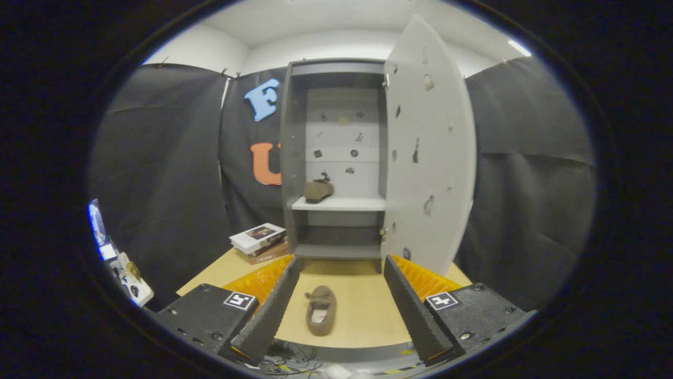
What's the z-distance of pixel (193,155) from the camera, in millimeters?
Looks like 828 millimeters.
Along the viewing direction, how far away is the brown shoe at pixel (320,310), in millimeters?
399 millimeters, roughly.
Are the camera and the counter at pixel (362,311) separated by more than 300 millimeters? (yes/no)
yes
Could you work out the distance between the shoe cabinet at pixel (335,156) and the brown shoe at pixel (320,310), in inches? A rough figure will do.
About 28 inches apart.
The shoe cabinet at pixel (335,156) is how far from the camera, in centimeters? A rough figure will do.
Maybe 81 centimeters.
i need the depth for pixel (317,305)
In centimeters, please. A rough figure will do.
Looks like 42 centimeters.
